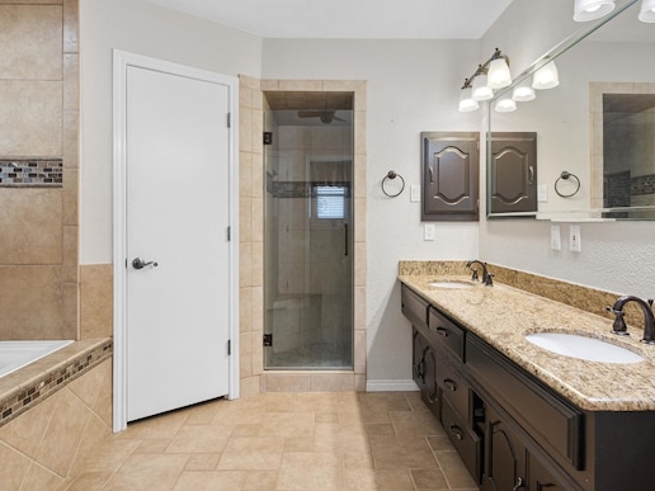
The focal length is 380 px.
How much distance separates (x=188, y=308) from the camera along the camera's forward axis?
2.47m

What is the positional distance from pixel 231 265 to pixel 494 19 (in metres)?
2.39

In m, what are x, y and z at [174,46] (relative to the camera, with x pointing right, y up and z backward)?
(-0.97, 1.26, -2.33)

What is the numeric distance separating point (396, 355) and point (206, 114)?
212 cm

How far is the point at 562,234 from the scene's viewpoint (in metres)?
1.83

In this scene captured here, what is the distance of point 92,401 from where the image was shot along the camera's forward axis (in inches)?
82.4

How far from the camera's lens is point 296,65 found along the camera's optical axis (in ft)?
8.66

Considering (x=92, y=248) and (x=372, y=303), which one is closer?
(x=92, y=248)

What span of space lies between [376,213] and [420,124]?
713mm

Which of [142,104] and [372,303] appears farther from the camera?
[372,303]

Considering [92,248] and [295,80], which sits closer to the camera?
[92,248]

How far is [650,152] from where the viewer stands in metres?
1.30

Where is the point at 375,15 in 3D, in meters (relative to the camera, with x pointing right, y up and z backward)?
(0.31, 1.48, -2.36)

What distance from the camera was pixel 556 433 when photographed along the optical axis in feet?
3.15

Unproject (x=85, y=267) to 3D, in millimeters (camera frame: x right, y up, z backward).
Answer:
(-1368, -117, -2169)

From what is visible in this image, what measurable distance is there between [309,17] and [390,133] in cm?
94

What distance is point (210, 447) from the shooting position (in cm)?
212

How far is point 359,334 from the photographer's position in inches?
109

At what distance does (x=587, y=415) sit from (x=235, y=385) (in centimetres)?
223

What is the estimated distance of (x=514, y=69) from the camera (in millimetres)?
2215

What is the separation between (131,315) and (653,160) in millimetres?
2602
